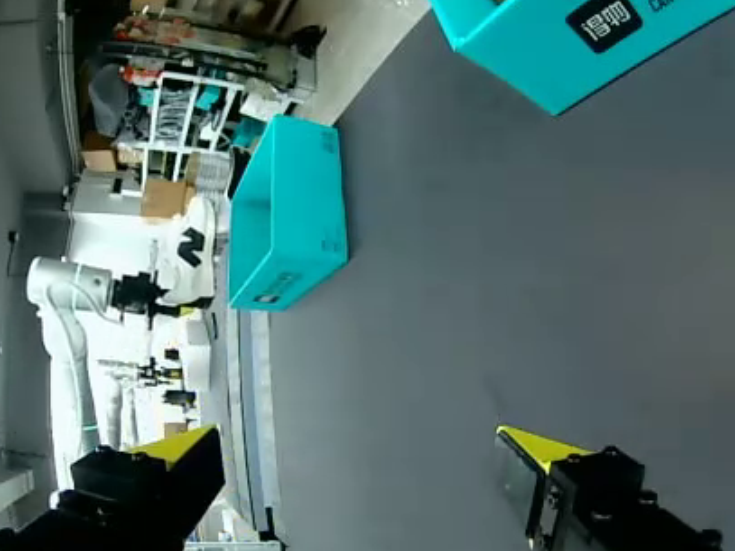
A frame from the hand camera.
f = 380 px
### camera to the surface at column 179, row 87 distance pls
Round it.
2.91 m

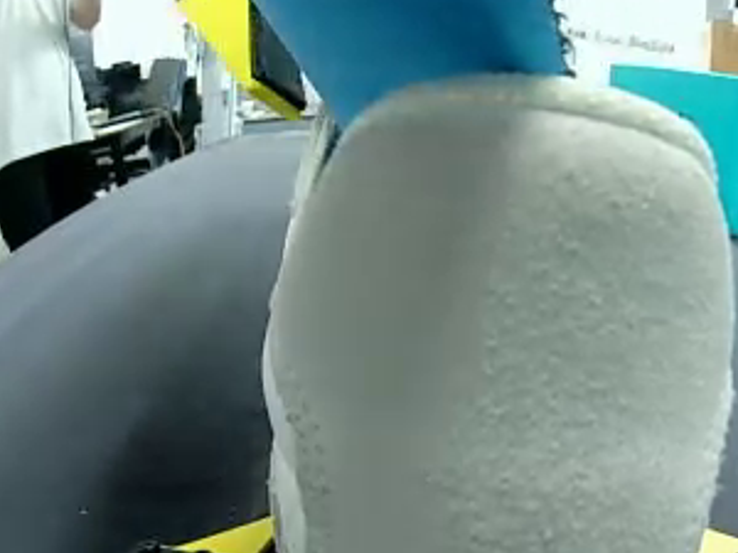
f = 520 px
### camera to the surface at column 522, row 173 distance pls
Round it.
0.05 m

